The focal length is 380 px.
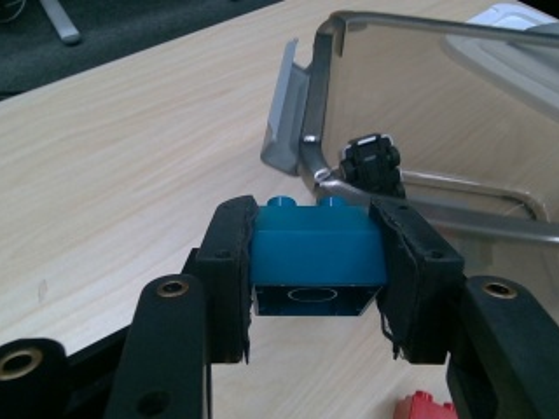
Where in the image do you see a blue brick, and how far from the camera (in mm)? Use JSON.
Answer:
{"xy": [315, 255], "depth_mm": 93}

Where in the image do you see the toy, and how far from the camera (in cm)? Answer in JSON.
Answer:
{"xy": [371, 161], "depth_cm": 27.9}

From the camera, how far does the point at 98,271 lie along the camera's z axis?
0.879ft

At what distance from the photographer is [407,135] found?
32.1 centimetres

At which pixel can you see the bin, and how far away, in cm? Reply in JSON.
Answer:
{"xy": [469, 149], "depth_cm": 34.0}

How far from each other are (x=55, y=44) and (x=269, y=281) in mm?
1755

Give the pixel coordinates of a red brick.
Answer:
[423,407]

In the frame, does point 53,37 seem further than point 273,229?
Yes

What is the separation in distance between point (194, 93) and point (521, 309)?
0.372 m

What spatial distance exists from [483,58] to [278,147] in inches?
6.82

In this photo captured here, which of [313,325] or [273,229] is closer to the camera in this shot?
[273,229]

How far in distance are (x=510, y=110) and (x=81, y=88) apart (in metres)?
0.398

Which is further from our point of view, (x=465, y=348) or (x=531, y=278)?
(x=531, y=278)

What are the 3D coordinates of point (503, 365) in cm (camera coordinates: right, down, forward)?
(3.4, 2.3, 5.6)

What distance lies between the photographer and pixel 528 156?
35.7 centimetres

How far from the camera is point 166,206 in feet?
0.996

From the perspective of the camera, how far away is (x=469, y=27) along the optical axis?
0.244 meters

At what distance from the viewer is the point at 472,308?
69 mm

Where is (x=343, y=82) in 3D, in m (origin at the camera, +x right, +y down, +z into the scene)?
(0.046, -0.091, 0.272)

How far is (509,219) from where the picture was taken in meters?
0.155

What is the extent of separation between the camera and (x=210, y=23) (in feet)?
5.272
